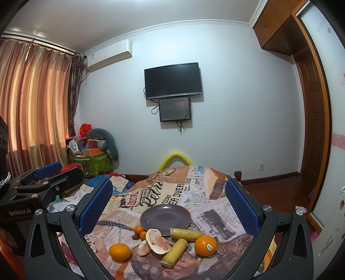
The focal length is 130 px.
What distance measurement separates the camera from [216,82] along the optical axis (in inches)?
60.25

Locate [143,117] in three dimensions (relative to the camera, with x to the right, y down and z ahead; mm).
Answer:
(-342, -349, 1790)

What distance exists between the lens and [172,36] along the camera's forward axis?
1509mm

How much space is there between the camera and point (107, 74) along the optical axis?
1797mm

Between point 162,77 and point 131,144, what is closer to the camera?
point 162,77

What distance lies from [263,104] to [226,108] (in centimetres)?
58.3

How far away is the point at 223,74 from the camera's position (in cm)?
148.9

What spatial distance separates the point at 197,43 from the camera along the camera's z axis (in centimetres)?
146.7

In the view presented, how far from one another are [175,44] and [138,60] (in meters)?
0.58

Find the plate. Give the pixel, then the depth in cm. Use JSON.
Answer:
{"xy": [150, 218], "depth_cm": 47.3}

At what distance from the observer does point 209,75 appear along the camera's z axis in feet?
5.03

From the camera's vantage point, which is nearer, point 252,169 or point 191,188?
point 191,188

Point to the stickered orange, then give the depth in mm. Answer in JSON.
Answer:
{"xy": [205, 245], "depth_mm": 269}

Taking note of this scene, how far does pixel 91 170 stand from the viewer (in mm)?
1548

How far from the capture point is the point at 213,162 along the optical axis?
1.71m

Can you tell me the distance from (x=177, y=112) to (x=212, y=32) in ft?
4.52

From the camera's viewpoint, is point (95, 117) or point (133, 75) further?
point (95, 117)

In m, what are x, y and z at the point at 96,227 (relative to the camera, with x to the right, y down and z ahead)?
(-0.277, 0.328, 0.382)

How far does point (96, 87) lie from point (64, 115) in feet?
2.35
